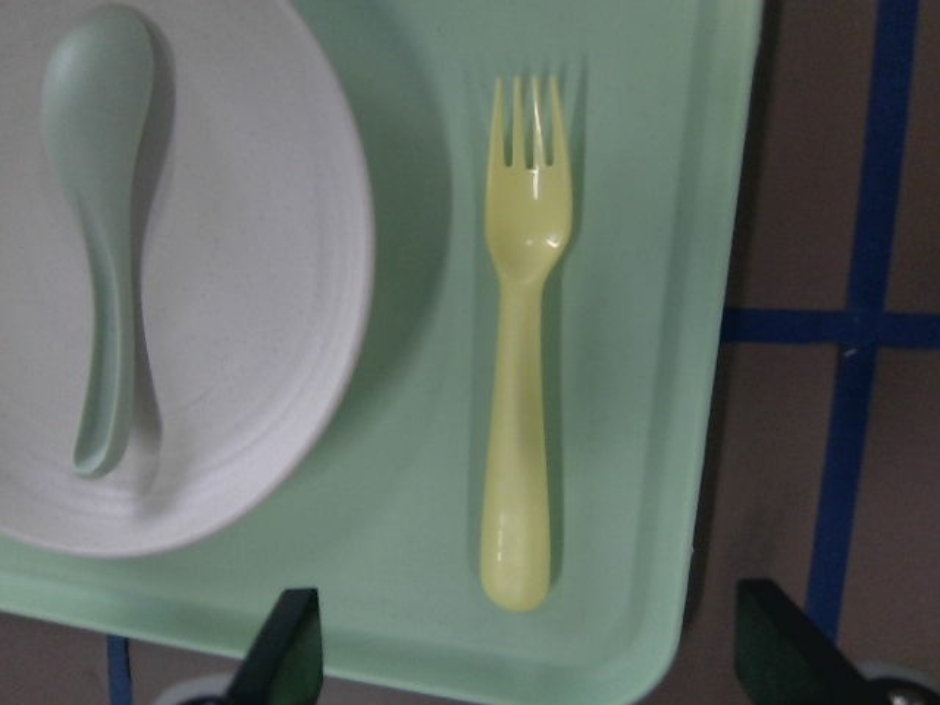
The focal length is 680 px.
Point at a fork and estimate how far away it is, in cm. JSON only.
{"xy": [526, 190], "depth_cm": 19.5}
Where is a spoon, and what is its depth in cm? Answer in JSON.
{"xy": [99, 74], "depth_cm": 20.5}
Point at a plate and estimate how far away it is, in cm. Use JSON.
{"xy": [253, 206], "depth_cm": 21.3}
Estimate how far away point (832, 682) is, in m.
0.110
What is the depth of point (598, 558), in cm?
20.7
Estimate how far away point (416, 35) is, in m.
0.200
